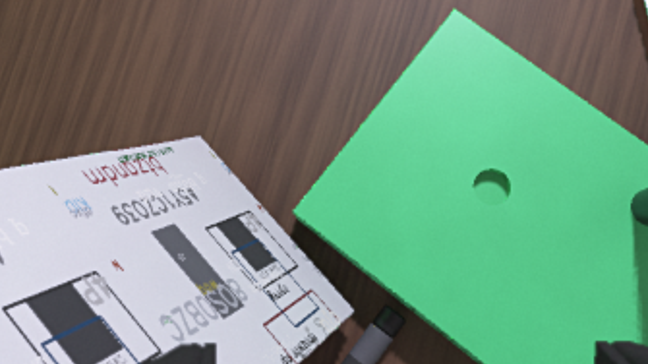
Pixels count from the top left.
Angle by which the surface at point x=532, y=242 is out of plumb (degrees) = 90
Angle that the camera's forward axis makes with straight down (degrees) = 8
